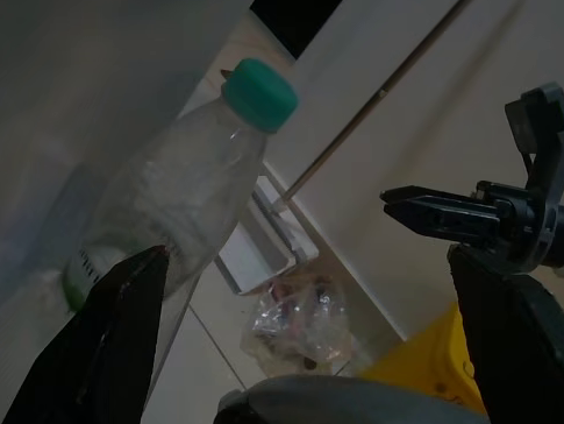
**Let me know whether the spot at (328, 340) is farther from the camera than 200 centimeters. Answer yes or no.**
no

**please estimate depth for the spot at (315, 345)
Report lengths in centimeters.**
Close to 89.3 centimeters.

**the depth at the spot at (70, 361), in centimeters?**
Somewhere near 7.1 centimeters.

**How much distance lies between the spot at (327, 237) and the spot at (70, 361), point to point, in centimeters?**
Estimated: 92.7 centimeters.

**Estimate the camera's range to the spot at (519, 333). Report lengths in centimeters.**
About 7.8 centimeters from the camera.

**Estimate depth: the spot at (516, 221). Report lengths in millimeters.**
I'd estimate 312 millimeters.

